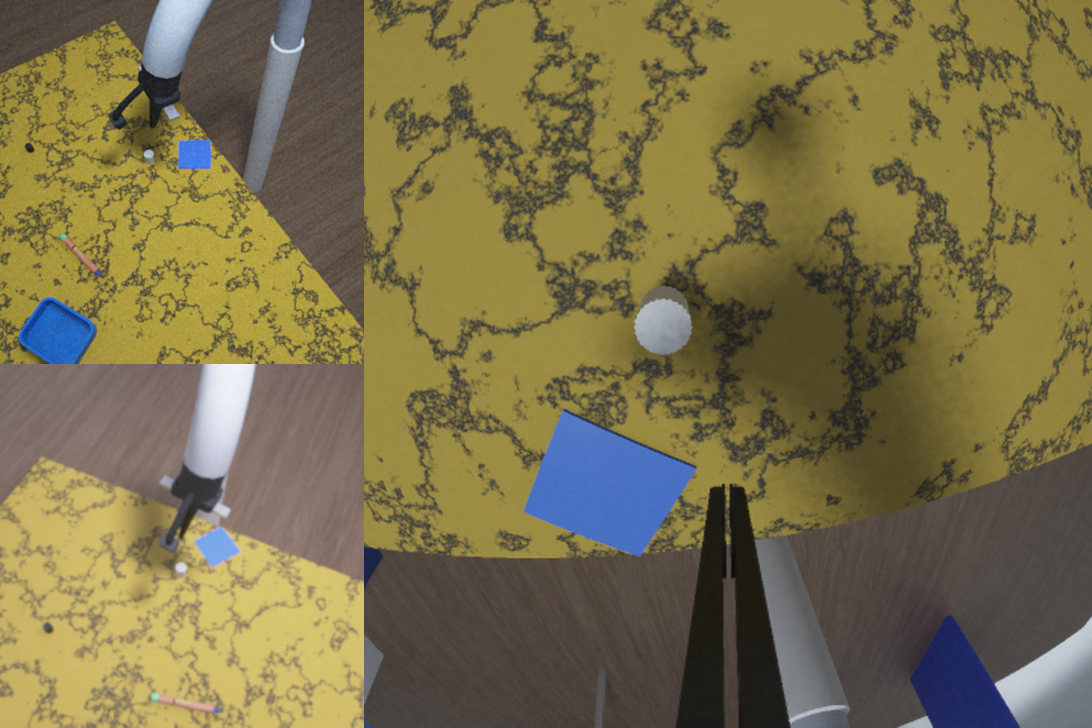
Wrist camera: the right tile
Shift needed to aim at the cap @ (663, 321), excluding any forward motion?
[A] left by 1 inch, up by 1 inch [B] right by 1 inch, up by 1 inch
[A]
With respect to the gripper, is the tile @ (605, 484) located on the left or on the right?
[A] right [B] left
[B]
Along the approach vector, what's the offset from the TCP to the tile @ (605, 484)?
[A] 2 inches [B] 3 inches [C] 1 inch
[B]
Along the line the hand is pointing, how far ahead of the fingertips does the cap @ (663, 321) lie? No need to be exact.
3 inches
